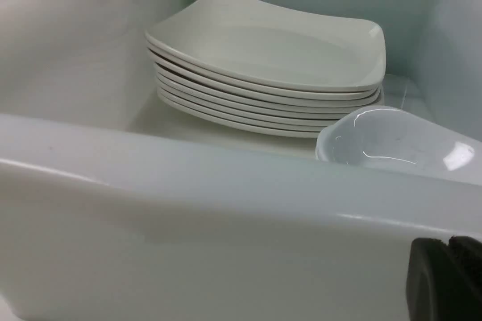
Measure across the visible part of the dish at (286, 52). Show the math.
Actual size ≈ 23.0 cm
Opposite edges: (158, 23), (384, 65)
Size in the image = √((384 − 158)² + (65 − 23)²) = 230 px
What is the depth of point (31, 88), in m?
0.26
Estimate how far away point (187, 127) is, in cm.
41.1
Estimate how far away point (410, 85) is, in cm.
58.0
